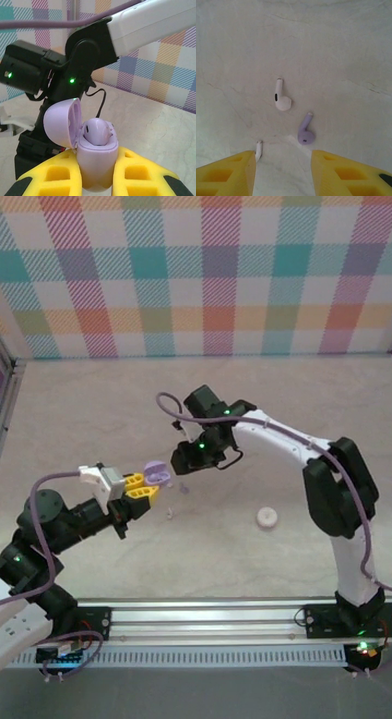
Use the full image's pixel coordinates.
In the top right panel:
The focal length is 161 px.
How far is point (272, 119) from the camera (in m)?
0.182
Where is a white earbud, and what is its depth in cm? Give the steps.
Position in the image: (282, 100)
Endpoints: (279, 78), (284, 110)
Apparent size = √((284 − 279)² + (110 − 78)²) = 32 px
True size ≈ 3.4 cm
Depth = focal length × true size / apparent size = 161 × 3.4 / 32 = 17.1 cm
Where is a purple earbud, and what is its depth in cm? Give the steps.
Position in the image: (305, 133)
Endpoints: (304, 118), (306, 144)
Apparent size = √((306 − 304)² + (144 − 118)²) = 26 px
True size ≈ 2.7 cm
Depth = focal length × true size / apparent size = 161 × 2.7 / 26 = 16.7 cm
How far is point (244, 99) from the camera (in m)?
0.196
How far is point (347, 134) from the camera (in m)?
0.149
